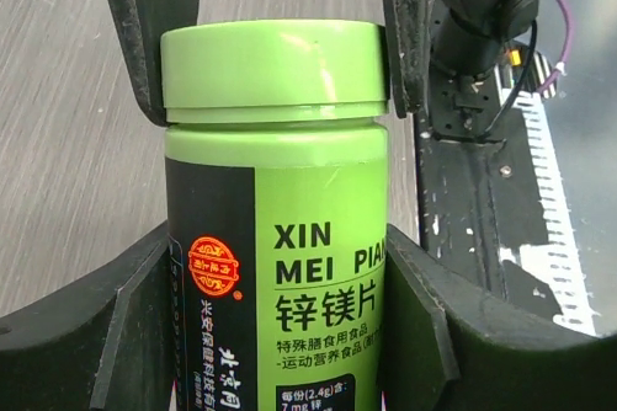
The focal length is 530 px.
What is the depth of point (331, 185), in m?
0.10
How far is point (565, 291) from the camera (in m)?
0.42
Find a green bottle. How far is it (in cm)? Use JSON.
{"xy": [272, 84], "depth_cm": 9.4}
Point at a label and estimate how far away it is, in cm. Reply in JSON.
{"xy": [276, 229], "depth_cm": 9.7}
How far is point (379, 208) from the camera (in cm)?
10.9
